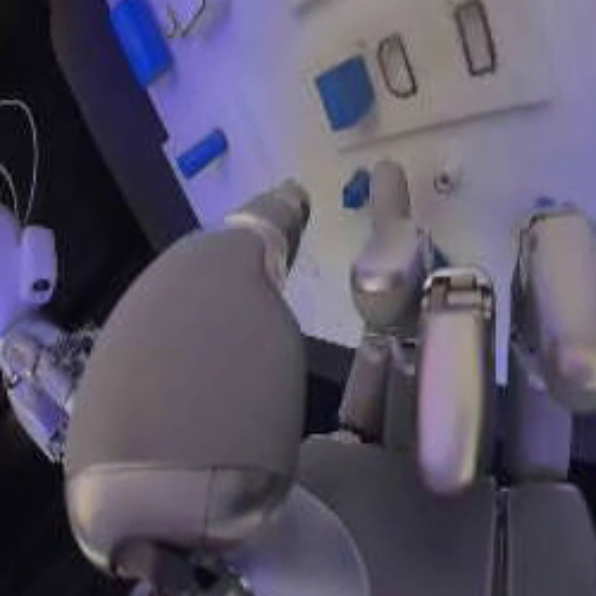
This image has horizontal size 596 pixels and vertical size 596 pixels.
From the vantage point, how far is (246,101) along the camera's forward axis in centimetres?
19.8

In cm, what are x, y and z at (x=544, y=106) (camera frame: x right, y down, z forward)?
(9.7, -5.9, 9.4)

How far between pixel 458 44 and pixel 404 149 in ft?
0.183

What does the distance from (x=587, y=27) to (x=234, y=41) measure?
0.611ft

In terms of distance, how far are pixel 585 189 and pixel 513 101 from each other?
0.154ft

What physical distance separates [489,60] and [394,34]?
1.61 inches

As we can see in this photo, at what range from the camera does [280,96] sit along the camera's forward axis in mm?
177

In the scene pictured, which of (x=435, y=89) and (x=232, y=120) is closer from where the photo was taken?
(x=435, y=89)

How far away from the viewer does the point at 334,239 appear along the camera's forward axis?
0.229 metres

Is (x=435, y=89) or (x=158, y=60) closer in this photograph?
(x=435, y=89)

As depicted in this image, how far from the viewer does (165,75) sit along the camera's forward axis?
0.794ft

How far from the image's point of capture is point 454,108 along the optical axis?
0.376 ft

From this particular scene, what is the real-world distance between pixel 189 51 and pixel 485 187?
0.214 m

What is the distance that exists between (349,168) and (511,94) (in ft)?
0.329

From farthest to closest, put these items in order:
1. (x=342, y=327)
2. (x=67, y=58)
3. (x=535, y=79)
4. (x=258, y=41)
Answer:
(x=67, y=58) > (x=342, y=327) > (x=258, y=41) > (x=535, y=79)

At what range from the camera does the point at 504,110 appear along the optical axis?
10.7cm

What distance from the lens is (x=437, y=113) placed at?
12.1 centimetres

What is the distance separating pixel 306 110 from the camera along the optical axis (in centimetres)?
17.1

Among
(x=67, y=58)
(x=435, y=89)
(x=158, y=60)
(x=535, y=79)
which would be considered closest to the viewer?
(x=535, y=79)

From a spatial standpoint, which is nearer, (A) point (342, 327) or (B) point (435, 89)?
(B) point (435, 89)

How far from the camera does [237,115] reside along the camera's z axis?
0.211 meters

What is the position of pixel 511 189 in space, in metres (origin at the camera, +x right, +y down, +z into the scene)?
(0.099, -0.039, 0.125)

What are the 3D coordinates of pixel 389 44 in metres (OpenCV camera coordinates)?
(0.038, -0.086, 0.116)
